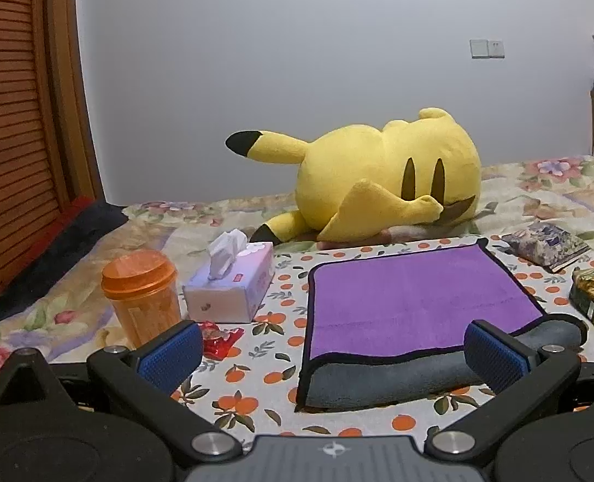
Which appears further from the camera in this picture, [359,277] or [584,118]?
[584,118]

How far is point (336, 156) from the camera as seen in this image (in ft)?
2.556

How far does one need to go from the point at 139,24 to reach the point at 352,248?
1693 millimetres

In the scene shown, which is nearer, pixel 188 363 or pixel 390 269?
pixel 188 363

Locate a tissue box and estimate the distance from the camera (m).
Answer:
(231, 283), 0.523 m

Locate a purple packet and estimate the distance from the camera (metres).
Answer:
[546,242], 0.558 metres

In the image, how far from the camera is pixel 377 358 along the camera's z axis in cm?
38.6

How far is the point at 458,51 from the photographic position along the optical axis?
5.341 ft

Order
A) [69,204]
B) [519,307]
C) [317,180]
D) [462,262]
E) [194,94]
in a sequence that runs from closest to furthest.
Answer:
[519,307] < [462,262] < [317,180] < [69,204] < [194,94]

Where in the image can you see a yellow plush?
(376, 179)

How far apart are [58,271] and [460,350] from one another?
73.1cm

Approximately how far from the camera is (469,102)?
170.6cm

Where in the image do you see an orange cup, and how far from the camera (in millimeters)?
(141,294), 375 millimeters

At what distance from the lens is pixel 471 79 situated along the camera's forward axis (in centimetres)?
166.6

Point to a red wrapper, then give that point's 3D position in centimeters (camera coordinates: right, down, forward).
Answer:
[221,338], at (-9.4, 11.8, 48.2)

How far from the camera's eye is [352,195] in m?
0.704

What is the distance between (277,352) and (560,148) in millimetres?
1951

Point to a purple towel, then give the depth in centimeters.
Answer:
(415, 297), 52.7 centimeters

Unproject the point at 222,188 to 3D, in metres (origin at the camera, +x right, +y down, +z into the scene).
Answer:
(-0.368, -0.256, 1.957)

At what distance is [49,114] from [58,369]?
1.018 metres

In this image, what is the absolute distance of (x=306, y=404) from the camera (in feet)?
1.175

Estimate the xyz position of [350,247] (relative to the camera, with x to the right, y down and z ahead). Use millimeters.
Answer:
(101, 13, 768)

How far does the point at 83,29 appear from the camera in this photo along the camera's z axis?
1.707 metres
